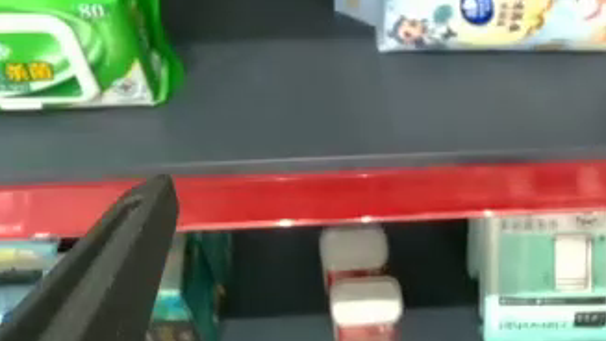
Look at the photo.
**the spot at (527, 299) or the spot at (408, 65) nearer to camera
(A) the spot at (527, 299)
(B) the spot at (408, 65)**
(B)

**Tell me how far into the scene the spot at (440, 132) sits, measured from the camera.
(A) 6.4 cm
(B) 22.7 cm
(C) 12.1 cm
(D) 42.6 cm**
(D)

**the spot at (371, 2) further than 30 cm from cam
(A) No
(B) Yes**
(B)

